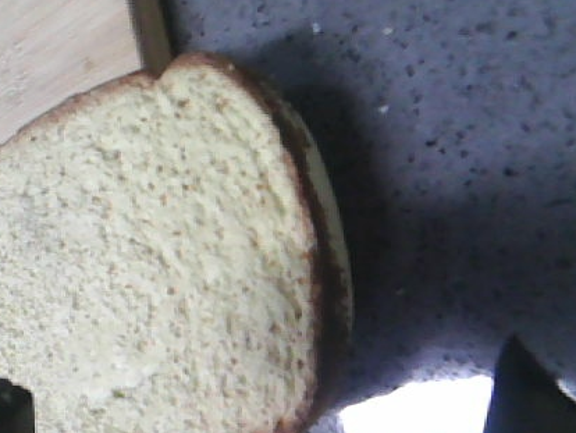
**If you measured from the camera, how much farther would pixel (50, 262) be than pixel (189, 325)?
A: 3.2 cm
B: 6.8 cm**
A

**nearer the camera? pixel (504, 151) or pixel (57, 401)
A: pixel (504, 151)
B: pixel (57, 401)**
A

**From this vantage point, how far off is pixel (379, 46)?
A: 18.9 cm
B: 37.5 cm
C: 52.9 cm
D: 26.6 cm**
A

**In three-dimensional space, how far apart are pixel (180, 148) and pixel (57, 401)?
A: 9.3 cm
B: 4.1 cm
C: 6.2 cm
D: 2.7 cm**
A

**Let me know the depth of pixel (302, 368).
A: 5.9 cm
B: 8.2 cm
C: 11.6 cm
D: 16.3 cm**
D

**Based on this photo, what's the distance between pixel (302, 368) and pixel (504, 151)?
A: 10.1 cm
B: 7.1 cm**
B

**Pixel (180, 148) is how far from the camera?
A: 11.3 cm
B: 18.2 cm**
B

